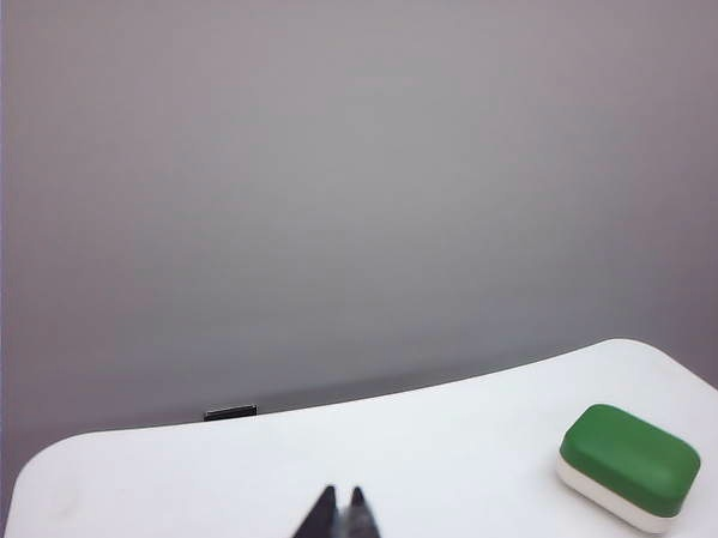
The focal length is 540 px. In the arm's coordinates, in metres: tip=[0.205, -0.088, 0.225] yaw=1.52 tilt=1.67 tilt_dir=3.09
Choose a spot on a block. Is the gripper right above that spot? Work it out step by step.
Block: at (629, 465)
Going straight down, the gripper lands: below the image
Error right in the image ≈ 0.214 m
Error up in the image ≈ 0.281 m
Image right, in the arm's axes = (cos(yaw), sin(yaw)) = (cos(1.52), sin(1.52)) = (0.051, 0.999)
Image up, in the arm's axes = (-sin(yaw), cos(yaw)) = (-0.999, 0.051)
Move = error right · image right + error up · image up = 0.214 · (0.051, 0.999) + 0.281 · (-0.999, 0.051) = (-0.270, 0.228) m
Goal = tip + move = (0.205, -0.088) + (-0.270, 0.228) = (-0.065, 0.140) m
Length of the move = √((-0.270)² + 0.228²) = 0.353 m
Lined up (within 0.02 m)? 0.353 ≥ 0.02, so no
